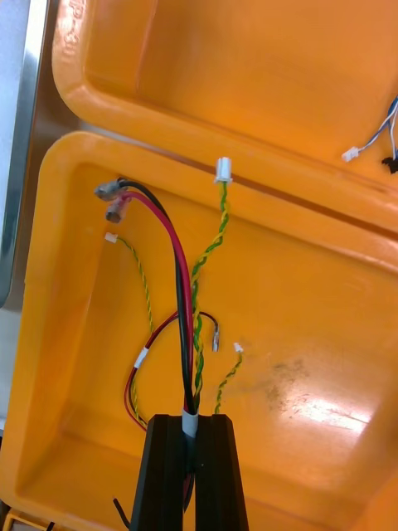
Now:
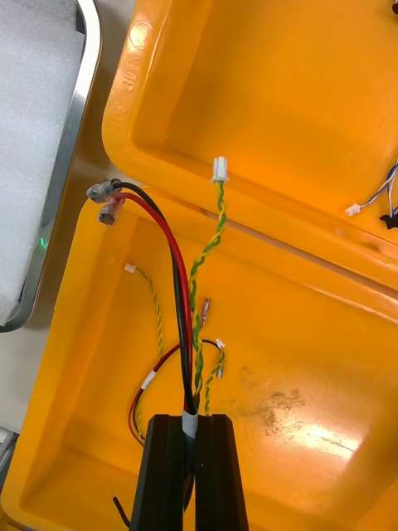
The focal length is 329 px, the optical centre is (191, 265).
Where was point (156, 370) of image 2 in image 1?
[148, 347]
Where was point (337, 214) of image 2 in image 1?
[334, 161]
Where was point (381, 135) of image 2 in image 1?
[379, 63]
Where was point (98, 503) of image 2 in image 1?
[98, 487]
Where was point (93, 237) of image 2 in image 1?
[57, 197]
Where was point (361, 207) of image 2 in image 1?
[359, 149]
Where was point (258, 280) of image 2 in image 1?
[250, 241]
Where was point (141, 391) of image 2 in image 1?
[134, 370]
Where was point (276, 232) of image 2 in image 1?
[260, 175]
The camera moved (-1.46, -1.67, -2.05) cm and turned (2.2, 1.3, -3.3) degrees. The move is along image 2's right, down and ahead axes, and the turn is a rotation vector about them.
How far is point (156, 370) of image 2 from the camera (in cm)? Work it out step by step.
Match in image 1: (148, 347)
Lens distortion: small
With the camera's turn undone = (148, 347) rotated by (-2.2, -1.3, 3.3) degrees = (135, 358)
Shift in x = 135 - 156 = -21 px
Pixels from centre = 135 - 191 = -56 px
Depth = (focal length · move right - pixels from centre · move ahead) / shift = (329 · (-1.46) - (-56) · (-2.05)) / (-21) = (-480.34 - 114.8) / (-21) = -595.14 / (-21) = 28.3 cm
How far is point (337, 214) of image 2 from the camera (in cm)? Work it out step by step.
Match in image 1: (334, 161)
Lens distortion: small
With the camera's turn undone = (334, 161) rotated by (-2.2, -1.3, 3.3) degrees = (329, 184)
Shift in y = 184 - 214 = -30 px
Pixels from centre = 184 - 265 = -81 px
Depth = (focal length · move down - pixels from centre · move ahead) / shift = (329 · (-1.67) - (-81) · (-2.05)) / (-30) = (-549.43 - 166.05) / (-30) = -715.48 / (-30) = 23.8 cm
